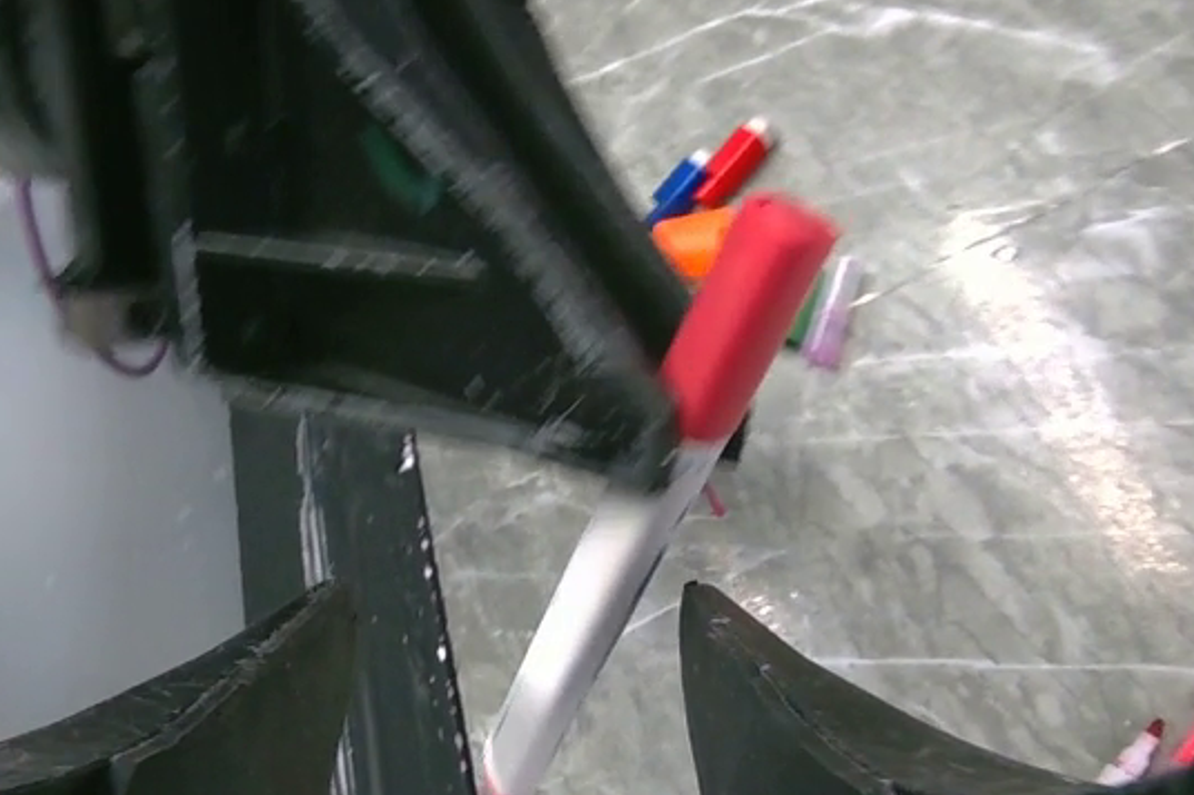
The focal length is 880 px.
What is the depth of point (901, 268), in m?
0.316
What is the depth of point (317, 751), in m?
0.123
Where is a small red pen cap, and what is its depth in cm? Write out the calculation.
Pixel: (778, 243)
Edges: (681, 435), (798, 202)
Span in the image = √((798 − 681)² + (435 − 202)²) = 261 px
Physical span ≈ 3.0 cm
Depth = focal length × physical span / span in the image = 880 × 3.0 / 261 = 10.1 cm
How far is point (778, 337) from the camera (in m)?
0.104
